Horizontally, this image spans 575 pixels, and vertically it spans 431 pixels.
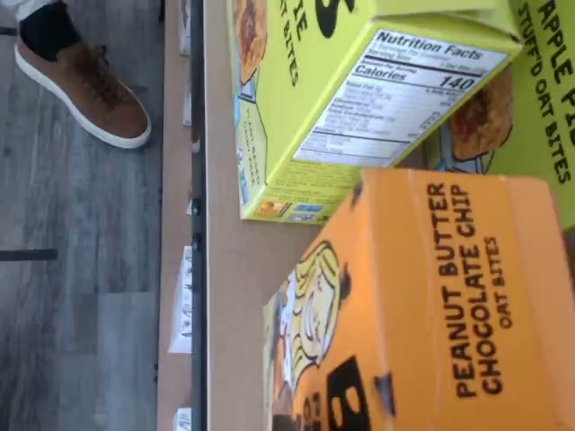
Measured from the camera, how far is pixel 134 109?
102.4cm

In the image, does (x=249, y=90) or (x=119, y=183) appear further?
(x=119, y=183)

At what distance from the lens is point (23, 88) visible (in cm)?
104.6

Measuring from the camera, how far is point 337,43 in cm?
16.1

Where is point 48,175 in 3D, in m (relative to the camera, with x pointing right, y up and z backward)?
(-0.450, 0.091, -0.996)

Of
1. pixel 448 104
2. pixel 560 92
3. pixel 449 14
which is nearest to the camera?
pixel 449 14

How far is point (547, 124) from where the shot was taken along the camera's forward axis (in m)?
0.22

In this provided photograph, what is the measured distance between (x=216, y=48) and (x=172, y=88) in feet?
2.54

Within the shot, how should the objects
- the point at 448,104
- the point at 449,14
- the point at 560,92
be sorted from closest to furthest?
the point at 449,14 < the point at 448,104 < the point at 560,92

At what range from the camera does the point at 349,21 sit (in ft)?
0.50

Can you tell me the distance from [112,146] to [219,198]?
84.5 centimetres

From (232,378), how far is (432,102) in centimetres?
14.7

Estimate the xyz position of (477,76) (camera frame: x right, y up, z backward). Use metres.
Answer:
(0.055, 0.045, -0.165)

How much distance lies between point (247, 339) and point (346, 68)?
140 mm

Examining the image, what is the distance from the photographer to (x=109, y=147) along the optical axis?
104.5cm

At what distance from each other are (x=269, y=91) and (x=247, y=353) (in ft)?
0.39

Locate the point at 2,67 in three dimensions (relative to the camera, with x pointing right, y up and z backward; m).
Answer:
(-0.564, 0.304, -1.049)

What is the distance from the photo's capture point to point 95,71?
995 millimetres

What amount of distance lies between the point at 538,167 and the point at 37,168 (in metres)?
0.96

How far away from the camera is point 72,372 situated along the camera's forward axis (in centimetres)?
88.9

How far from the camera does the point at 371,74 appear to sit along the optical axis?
0.16m

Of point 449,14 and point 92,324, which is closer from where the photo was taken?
point 449,14

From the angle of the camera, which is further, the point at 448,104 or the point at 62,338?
the point at 62,338
